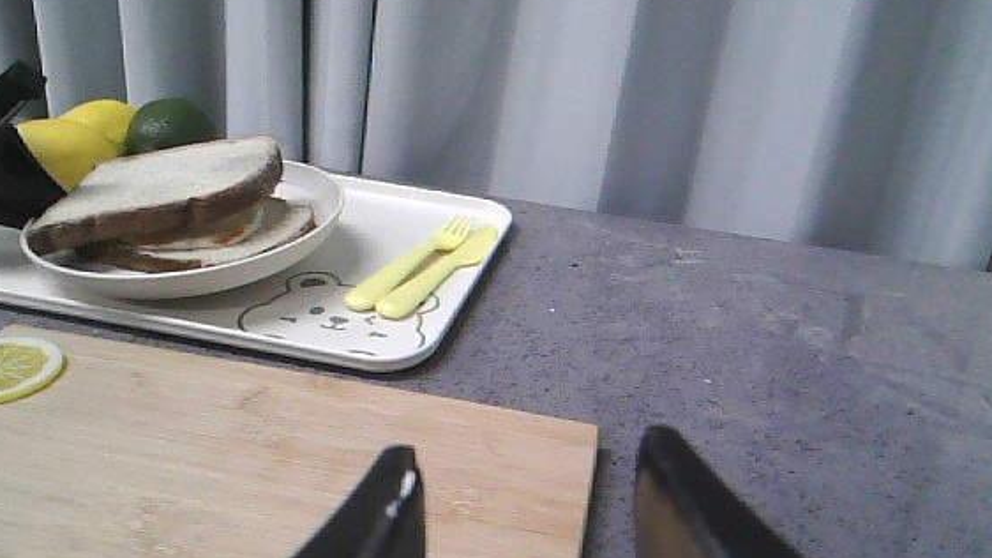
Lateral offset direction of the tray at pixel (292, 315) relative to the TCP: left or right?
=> left
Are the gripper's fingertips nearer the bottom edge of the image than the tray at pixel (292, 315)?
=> yes
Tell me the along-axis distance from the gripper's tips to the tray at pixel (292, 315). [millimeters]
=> 392
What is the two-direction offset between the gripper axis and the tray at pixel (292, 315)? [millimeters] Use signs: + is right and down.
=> [-147, 146]
